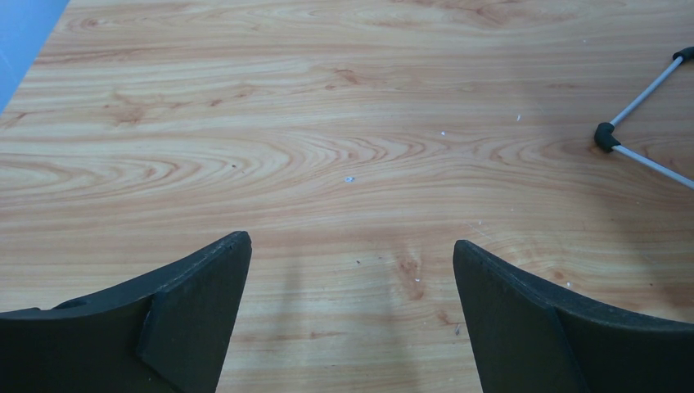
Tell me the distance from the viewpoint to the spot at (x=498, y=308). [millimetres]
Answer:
roughly 103 millimetres
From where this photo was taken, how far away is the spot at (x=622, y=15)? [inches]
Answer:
roughly 13.4 inches
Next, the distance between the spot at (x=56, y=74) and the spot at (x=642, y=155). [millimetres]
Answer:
roughly 492 millimetres
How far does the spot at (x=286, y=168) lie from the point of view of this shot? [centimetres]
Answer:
roughly 26.0 centimetres
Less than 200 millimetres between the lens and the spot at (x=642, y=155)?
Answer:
no
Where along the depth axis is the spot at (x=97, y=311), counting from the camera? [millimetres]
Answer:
roughly 64 millimetres
